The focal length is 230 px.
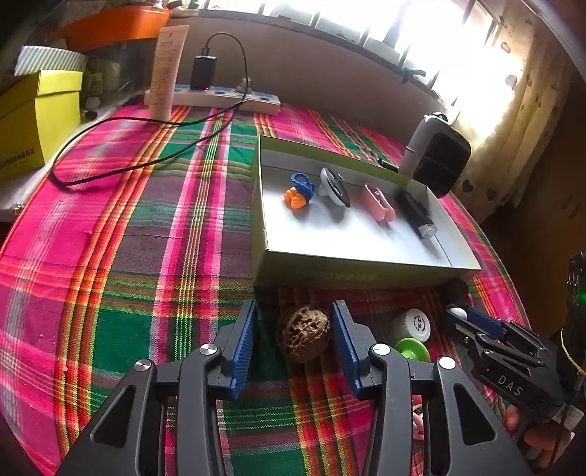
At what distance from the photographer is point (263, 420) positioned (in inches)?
3.55

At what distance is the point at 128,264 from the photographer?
11.7cm

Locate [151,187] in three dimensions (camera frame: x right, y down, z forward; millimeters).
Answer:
(-123, -54, 164)

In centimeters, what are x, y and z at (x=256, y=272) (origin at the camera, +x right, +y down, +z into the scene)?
(-2.1, 1.3, 12.7)

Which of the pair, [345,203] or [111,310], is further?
[345,203]

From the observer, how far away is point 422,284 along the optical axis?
0.573 ft

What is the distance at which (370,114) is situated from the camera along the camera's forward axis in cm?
54.5

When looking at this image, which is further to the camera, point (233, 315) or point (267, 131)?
point (267, 131)

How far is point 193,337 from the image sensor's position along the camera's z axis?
0.107 metres

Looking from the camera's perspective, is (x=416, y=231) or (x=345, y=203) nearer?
(x=345, y=203)

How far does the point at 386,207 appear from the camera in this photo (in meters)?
0.226

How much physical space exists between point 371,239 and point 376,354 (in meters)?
0.147

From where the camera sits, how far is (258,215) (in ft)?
0.457

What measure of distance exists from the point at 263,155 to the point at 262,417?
0.725 feet

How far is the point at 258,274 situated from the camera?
0.126 meters

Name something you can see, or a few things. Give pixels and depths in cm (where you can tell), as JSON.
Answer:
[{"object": "walnut", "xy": [307, 334], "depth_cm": 10.9}, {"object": "yellow box", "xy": [37, 121]}]

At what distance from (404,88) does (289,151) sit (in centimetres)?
57.0

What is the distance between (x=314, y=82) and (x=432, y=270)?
545 mm
